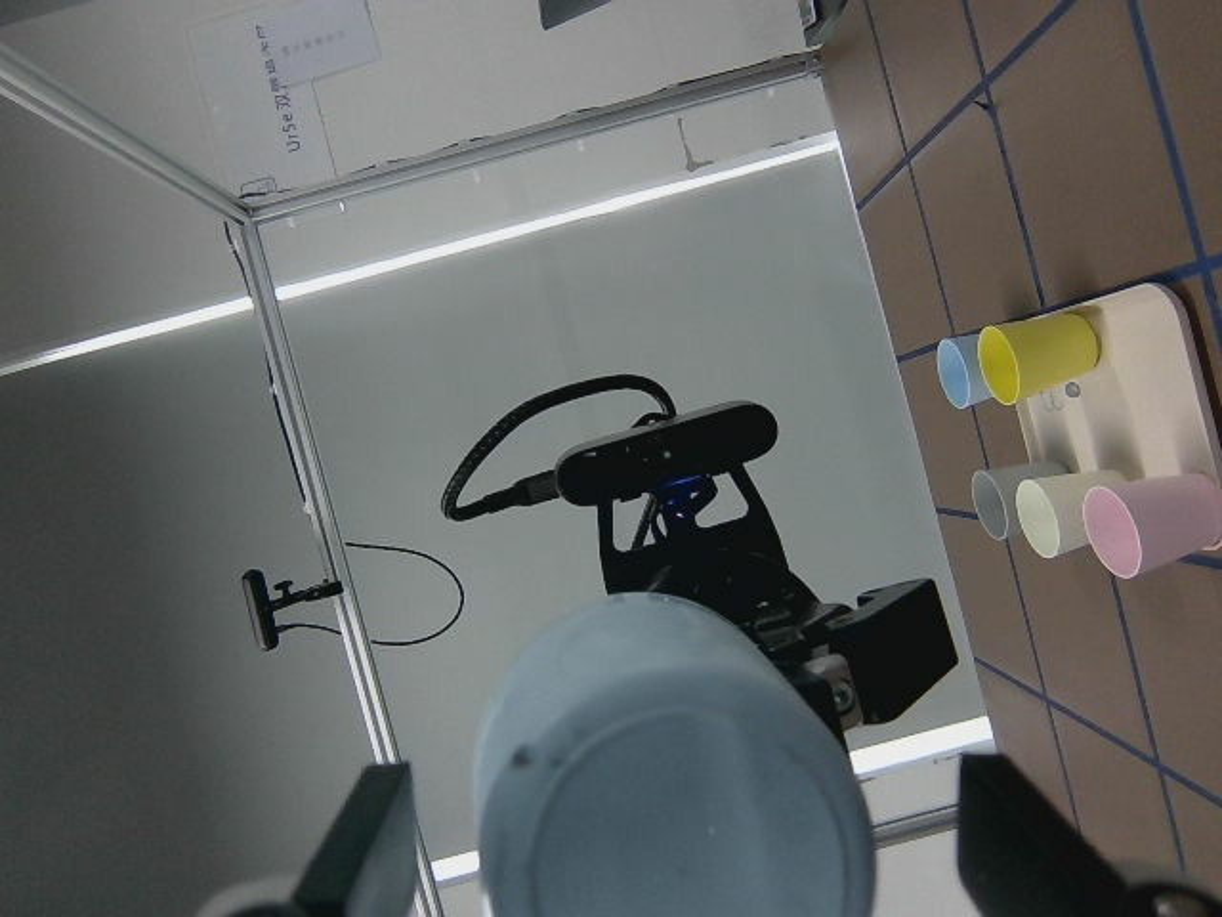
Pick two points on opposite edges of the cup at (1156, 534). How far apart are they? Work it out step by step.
Physical size ≈ 6.6 cm
Edge pixels: (1149, 480), (1161, 564)
Apparent size = sqrt((1161 - 1149)^2 + (564 - 480)^2) = 85 px
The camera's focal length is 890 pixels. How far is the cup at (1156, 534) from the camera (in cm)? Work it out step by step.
Depth = focal length * physical size / apparent size = 890 * 6.6 / 85 = 69.1 cm
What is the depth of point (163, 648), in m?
2.486
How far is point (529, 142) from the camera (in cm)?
138.9
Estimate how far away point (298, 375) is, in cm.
138.9
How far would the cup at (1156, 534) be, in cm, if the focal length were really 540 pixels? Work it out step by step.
Depth = focal length * physical size / apparent size = 540 * 6.6 / 85 = 41.9 cm
